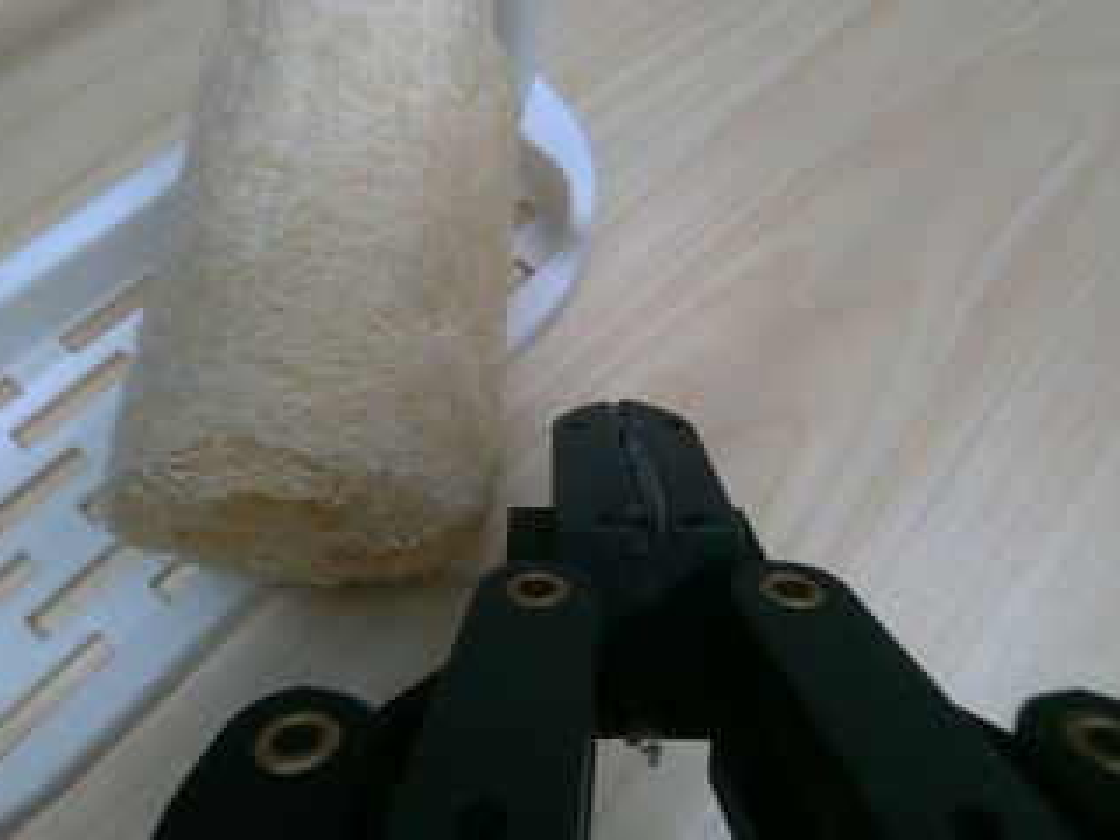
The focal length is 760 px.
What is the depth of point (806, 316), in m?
0.153
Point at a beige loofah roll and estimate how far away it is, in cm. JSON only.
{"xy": [306, 446], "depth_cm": 8.1}
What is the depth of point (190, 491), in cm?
8.2
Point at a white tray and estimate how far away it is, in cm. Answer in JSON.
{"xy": [1, 628], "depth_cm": 11.4}
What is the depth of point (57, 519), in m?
0.121
